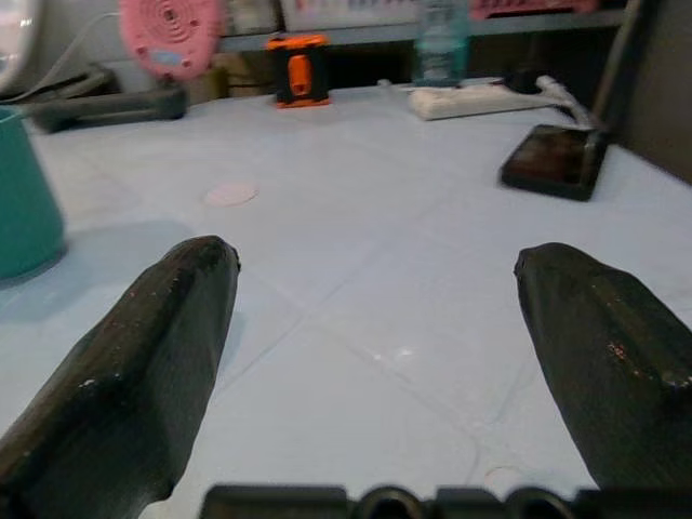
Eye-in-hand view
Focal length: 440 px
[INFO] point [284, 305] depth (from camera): 24.7 cm
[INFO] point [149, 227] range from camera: 33.3 cm
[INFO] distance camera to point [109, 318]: 6.7 cm
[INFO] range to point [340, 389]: 19.6 cm
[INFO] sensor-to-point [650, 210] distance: 32.7 cm
